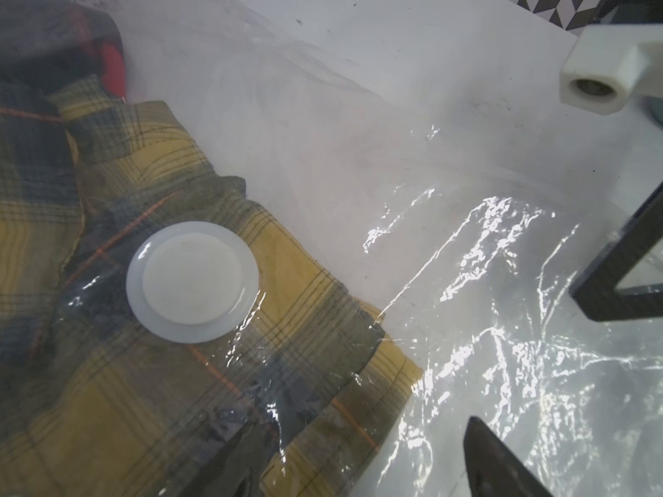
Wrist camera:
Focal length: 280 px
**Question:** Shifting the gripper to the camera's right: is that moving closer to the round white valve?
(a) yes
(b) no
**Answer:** b

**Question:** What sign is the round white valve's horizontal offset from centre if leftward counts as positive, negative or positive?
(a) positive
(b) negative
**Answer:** a

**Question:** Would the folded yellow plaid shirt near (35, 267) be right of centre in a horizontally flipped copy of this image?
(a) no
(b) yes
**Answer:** b

